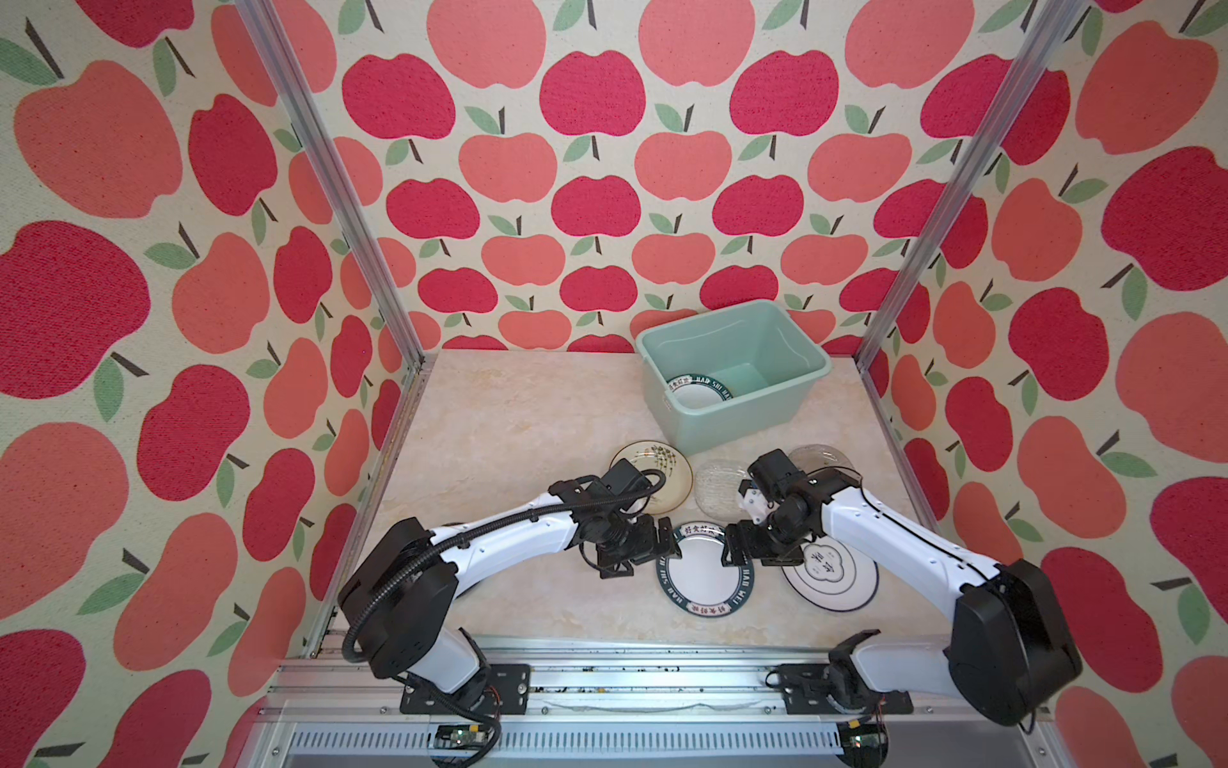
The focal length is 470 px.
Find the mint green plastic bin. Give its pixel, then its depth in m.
(732, 376), 1.154 m
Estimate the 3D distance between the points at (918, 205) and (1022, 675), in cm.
87.6
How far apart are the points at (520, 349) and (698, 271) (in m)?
0.502
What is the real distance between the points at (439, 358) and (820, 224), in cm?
97.4
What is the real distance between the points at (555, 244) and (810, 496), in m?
0.747
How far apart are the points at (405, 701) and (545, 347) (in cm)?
81.9
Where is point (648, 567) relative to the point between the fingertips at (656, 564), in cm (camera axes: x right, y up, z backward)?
-0.8, -3.3, -7.7
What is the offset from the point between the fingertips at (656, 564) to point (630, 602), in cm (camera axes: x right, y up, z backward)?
-4.3, -8.2, -3.6
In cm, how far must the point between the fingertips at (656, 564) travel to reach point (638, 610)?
9.9
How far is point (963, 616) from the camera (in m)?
0.430
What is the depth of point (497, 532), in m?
0.518
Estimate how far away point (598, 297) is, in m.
1.142
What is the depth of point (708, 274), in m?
1.098
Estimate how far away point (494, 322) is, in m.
1.190
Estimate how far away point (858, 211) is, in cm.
97.6
